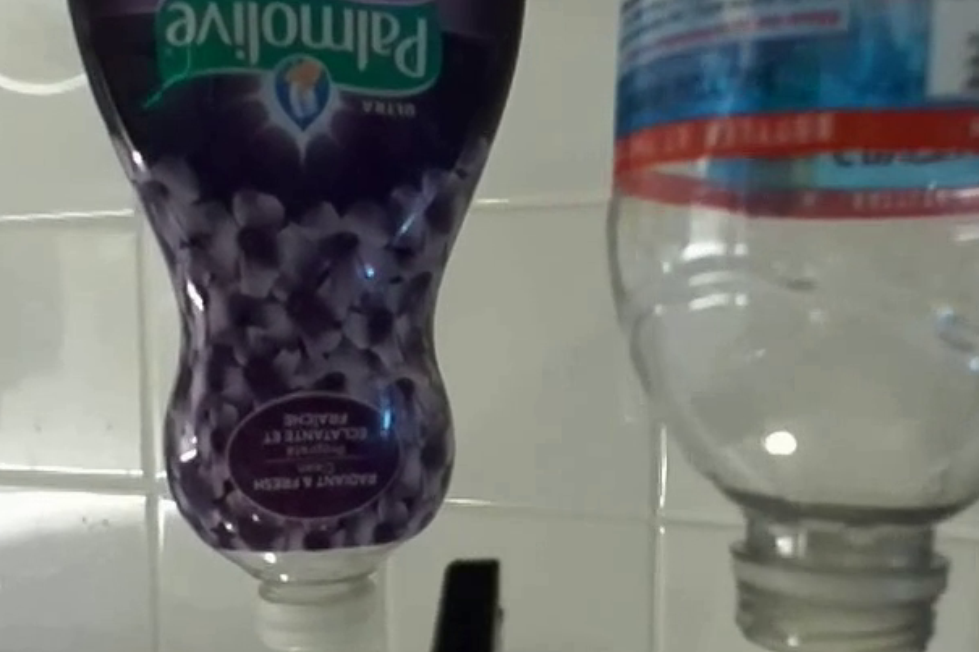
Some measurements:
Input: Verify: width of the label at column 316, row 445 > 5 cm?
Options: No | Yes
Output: No
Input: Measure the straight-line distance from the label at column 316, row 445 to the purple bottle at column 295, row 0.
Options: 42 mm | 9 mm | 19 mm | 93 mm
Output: 93 mm
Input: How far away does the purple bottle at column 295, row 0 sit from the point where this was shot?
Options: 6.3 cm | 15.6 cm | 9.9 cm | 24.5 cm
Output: 24.5 cm
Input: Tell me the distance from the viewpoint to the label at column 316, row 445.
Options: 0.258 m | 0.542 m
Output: 0.258 m
